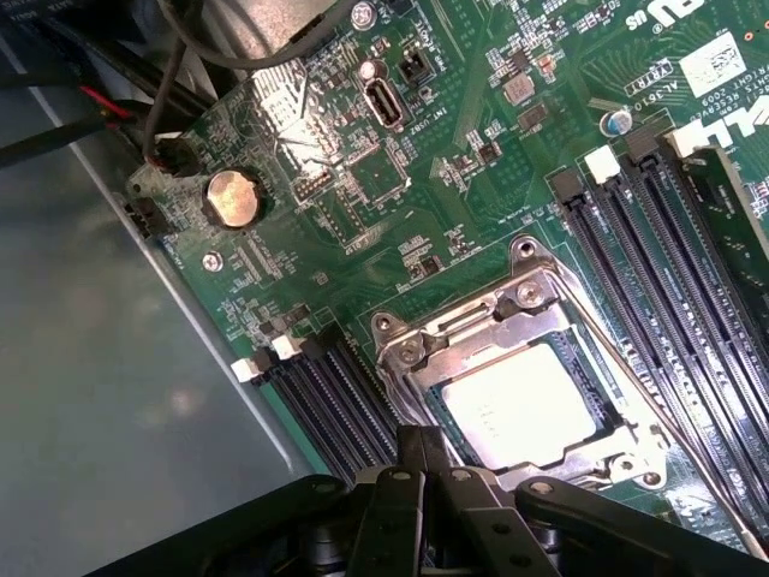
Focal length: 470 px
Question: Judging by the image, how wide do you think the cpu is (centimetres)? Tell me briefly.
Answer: The width of the cpu is 4.2 centimetres.

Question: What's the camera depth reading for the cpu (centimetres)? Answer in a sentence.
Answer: The range from the camera to the cpu is 16.1 centimetres.

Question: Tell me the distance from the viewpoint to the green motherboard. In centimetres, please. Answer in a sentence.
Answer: The camera sees the green motherboard at a depth of 16.0 centimetres.

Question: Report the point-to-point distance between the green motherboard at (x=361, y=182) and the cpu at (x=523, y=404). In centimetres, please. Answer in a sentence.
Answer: From the green motherboard to the cpu it is 9.4 centimetres.

